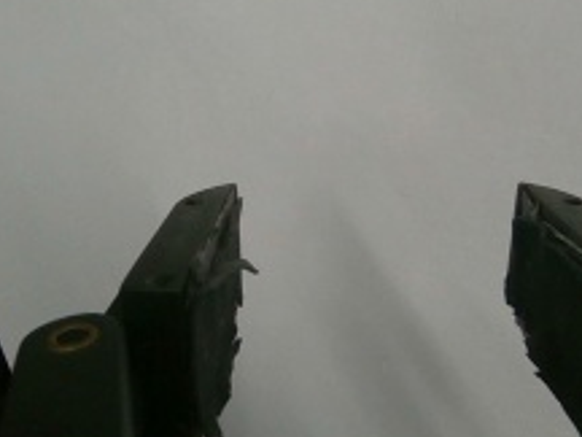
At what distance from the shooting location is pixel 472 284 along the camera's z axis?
155 mm

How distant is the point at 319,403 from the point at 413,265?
4.4 cm

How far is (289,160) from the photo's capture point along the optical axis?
6.76 inches

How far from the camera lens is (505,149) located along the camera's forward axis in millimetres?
165

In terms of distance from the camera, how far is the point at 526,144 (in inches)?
6.47

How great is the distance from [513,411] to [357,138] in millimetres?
85

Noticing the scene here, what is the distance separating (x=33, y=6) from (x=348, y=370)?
157mm

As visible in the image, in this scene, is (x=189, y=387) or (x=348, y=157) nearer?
(x=189, y=387)

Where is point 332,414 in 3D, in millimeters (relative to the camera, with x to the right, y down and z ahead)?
(11, 50, 150)

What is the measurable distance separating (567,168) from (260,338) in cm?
9.8

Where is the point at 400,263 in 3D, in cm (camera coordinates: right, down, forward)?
(3.0, 1.2, 15.9)

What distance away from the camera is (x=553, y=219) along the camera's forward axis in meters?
0.09

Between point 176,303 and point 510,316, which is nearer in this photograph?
point 176,303

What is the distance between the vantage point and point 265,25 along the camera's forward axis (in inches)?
7.35

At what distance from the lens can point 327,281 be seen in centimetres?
16.0

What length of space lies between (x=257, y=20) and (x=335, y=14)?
0.03 metres

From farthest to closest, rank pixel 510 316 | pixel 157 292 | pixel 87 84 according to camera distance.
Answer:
pixel 87 84
pixel 510 316
pixel 157 292

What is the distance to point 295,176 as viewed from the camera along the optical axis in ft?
0.56

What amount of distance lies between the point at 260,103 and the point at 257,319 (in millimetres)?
65

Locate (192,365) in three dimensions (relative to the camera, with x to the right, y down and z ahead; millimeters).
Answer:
(-12, 19, 76)

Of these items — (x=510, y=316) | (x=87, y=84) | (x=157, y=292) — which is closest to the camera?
(x=157, y=292)

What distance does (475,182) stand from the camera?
0.16 m

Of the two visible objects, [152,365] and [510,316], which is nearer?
[152,365]
